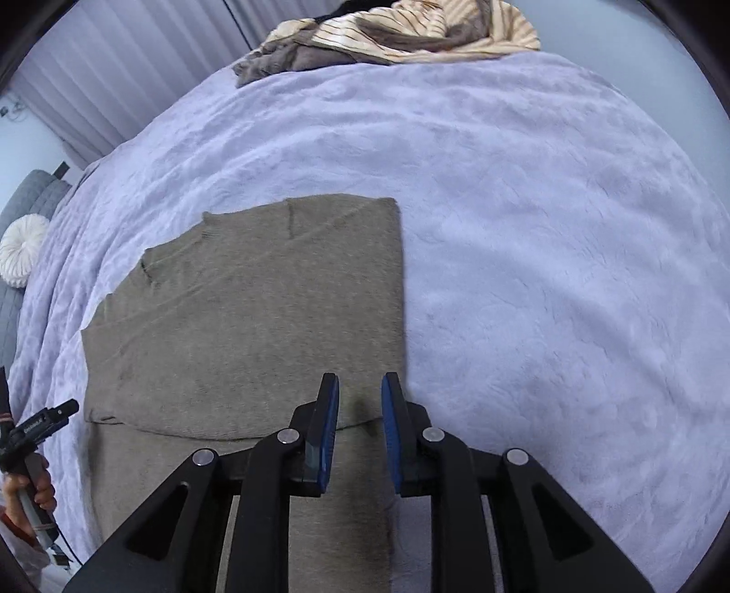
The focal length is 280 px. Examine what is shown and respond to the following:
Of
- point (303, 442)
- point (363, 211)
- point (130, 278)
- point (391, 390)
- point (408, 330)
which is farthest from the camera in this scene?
point (130, 278)

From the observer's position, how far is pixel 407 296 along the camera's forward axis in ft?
0.544

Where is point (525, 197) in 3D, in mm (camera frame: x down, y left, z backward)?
(-78, -117, -161)

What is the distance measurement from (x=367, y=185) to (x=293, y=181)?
73 millimetres

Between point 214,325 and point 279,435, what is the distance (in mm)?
148

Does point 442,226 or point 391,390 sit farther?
point 442,226

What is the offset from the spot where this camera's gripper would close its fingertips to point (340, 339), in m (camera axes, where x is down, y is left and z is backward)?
(-0.019, 0.012, -0.034)

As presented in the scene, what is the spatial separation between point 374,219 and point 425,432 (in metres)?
0.151

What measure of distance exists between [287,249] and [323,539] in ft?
0.640

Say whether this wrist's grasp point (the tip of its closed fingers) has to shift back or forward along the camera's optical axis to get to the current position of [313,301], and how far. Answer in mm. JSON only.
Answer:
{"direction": "forward", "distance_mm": 49}

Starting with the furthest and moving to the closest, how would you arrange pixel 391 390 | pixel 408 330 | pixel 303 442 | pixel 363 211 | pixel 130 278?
pixel 130 278, pixel 363 211, pixel 408 330, pixel 391 390, pixel 303 442

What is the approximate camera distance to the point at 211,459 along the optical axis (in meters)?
0.066

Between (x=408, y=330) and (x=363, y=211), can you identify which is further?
(x=363, y=211)

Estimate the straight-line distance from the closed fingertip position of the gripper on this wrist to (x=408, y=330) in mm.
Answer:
46

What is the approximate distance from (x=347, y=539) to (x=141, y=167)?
853 millimetres

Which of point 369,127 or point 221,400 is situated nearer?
point 221,400

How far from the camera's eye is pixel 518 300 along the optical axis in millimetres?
142

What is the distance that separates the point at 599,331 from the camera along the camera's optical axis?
0.115 metres

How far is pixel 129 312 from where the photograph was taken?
0.835 ft

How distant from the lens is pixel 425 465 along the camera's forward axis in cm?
7.0

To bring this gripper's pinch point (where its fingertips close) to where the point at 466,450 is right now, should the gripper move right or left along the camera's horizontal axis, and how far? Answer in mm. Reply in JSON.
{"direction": "right", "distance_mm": 30}

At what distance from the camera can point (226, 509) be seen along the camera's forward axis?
0.200 ft

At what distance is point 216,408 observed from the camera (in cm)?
16.6

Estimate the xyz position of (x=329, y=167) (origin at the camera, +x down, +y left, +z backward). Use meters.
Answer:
(-0.123, 0.025, -0.222)

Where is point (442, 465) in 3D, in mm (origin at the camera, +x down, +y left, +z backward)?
(42, -23, -65)

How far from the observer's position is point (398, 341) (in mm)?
155

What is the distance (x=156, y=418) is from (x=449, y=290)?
0.248 m
